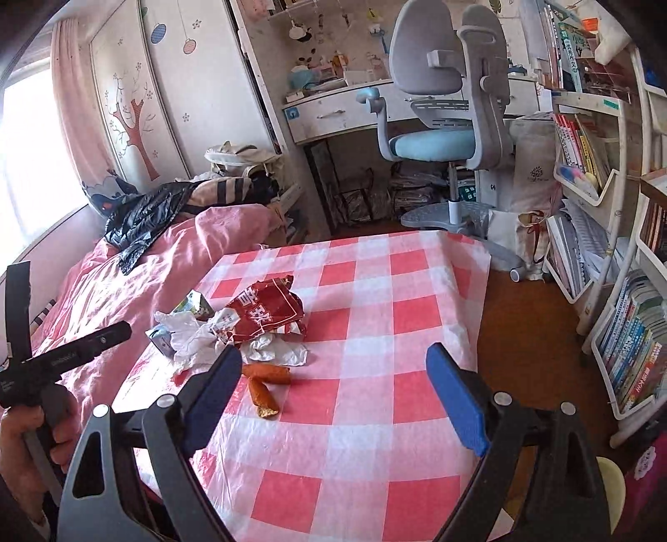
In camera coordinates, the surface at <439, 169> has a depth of 1.35 meters.
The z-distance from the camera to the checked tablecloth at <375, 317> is 0.31 meters.
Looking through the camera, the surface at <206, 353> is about 0.33 meters away.
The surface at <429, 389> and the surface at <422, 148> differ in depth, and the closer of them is the surface at <429, 389>.
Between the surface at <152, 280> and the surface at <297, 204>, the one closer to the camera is the surface at <152, 280>.
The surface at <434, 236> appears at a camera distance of 0.41 meters.
